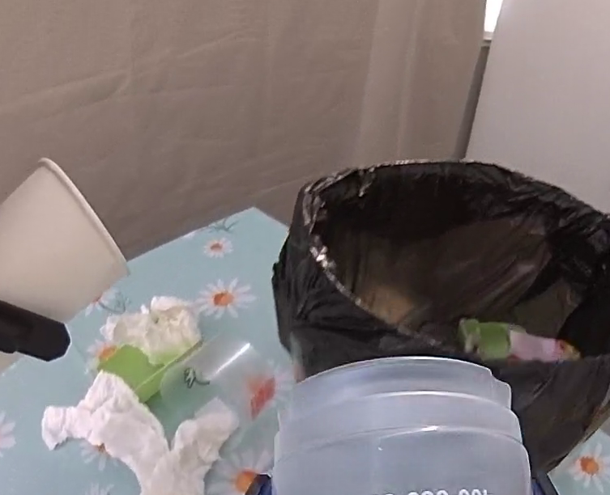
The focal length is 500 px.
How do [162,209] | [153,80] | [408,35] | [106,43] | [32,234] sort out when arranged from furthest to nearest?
[408,35], [162,209], [153,80], [106,43], [32,234]

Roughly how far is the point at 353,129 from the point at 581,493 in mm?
892

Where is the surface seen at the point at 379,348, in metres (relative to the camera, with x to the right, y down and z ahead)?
(0.035, 0.047, 0.229)

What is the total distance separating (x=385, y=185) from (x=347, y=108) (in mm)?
702

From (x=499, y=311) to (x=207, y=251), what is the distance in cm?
35.0

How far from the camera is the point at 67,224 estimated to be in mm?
190

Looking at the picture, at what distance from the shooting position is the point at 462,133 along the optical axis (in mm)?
1402

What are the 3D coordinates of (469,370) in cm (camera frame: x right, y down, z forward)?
(3.7, 2.7, 10.5)

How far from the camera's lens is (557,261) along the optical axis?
37.3 centimetres

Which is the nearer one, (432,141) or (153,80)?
(153,80)

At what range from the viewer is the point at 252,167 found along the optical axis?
94.6 cm

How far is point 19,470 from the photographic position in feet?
1.137

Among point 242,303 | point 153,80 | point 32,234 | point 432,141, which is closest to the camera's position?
point 32,234

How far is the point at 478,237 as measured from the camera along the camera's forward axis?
41.9 cm

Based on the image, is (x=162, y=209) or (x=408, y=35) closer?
(x=162, y=209)

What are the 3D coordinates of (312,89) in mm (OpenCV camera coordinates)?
(5, -312, 949)

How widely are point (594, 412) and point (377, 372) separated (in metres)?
0.189

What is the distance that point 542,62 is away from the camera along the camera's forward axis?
1.149m

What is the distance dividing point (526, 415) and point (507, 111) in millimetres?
1260

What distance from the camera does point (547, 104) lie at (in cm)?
118.2

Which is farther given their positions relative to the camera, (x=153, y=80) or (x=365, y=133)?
(x=365, y=133)

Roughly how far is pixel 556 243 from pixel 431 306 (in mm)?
134

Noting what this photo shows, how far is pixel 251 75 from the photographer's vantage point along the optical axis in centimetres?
84.4
